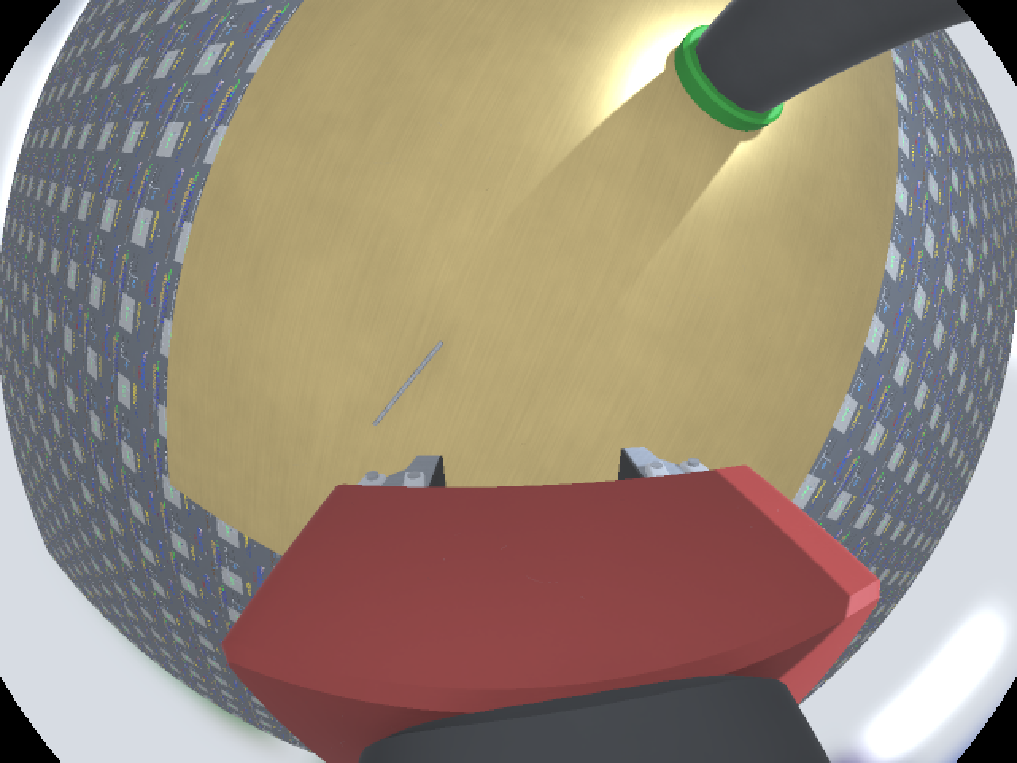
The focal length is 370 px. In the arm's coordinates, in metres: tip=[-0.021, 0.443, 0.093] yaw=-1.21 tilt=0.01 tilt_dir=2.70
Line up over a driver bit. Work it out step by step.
Driver bit: at (407, 382)
Where the gripper would land: (522, 399)
Offset right in the picture ~ -0.073 m
Offset up in the picture ~ 0.014 m
Picture right, in the arm's axes = (cos(yaw), sin(yaw)) = (cos(-1.21), sin(-1.21)) = (0.353, -0.936)
Picture up, in the arm's axes = (-sin(yaw), cos(yaw)) = (0.936, 0.353)
Move = offset right * picture right + offset up * picture up = -0.073 * (0.353, -0.936) + 0.014 * (0.936, 0.353) = (-0.013, 0.073) m
Target = tip + move = (-0.021, 0.443) + (-0.013, 0.073) = (-0.034, 0.516) m
Distance to move = sqrt((-0.013)**2 + 0.073**2) = 0.074 m
Lined up before the move (within 0.02 m)? 0.074 >= 0.02, so no
